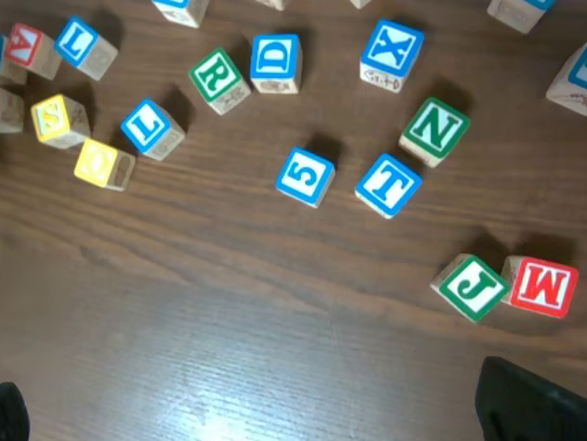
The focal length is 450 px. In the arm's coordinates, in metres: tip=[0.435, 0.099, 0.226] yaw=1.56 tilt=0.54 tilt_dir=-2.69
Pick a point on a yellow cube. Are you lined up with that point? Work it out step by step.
Yellow cube: at (106, 165)
Going straight down, the gripper lands at: (319, 308)
Gap right in the image ≈ -0.155 m
Gap up in the image ≈ 0.105 m
Image right, in the arm's axes = (cos(yaw), sin(yaw)) = (cos(1.56), sin(1.56)) = (0.011, 1.000)
Image up, in the arm's axes = (-sin(yaw), cos(yaw)) = (-1.000, 0.011)
Move = gap right × image right + gap up × image up = -0.155 × (0.011, 1.000) + 0.105 × (-1.000, 0.011) = (-0.107, -0.154) m
New position = tip + move = (0.435, 0.099) + (-0.107, -0.154) = (0.328, -0.055) m
Distance to move = √((-0.107)² + (-0.154)²) = 0.188 m
Lined up (within 0.02 m)? 0.188 ≥ 0.02, so no
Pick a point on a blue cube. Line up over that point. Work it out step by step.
Blue cube: at (387, 186)
Going straight down, the gripper lands at: (319, 308)
Gap right in the image ≈ 0.045 m
Gap up in the image ≈ 0.081 m
Image right, in the arm's axes = (cos(yaw), sin(yaw)) = (cos(1.56), sin(1.56)) = (0.011, 1.000)
Image up, in the arm's axes = (-sin(yaw), cos(yaw)) = (-1.000, 0.011)
Move = gap right × image right + gap up × image up = 0.045 × (0.011, 1.000) + 0.081 × (-1.000, 0.011) = (-0.081, 0.046) m
New position = tip + move = (0.435, 0.099) + (-0.081, 0.046) = (0.354, 0.145) m
Distance to move = √((-0.081)² + 0.046²) = 0.093 m
Already lined up (within 0.02 m)? 0.093 ≥ 0.02, so no
